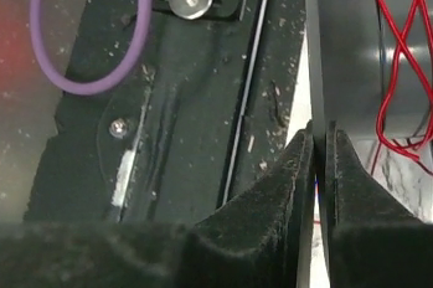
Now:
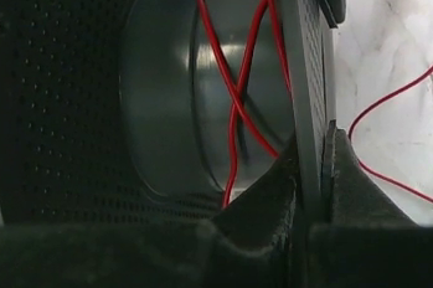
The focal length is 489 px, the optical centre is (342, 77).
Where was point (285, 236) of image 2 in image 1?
on the gripper
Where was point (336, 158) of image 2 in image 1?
on the gripper
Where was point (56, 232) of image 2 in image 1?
on the gripper
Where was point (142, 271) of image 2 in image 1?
on the gripper
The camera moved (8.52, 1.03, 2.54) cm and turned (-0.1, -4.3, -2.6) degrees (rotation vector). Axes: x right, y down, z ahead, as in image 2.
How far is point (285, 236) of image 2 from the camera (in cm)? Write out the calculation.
Same point in image 1: it moves with the camera, so can't triangulate
Depth ≈ 7.5 cm
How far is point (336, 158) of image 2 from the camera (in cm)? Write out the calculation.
Same point in image 1: it moves with the camera, so can't triangulate
Depth ≈ 11.8 cm
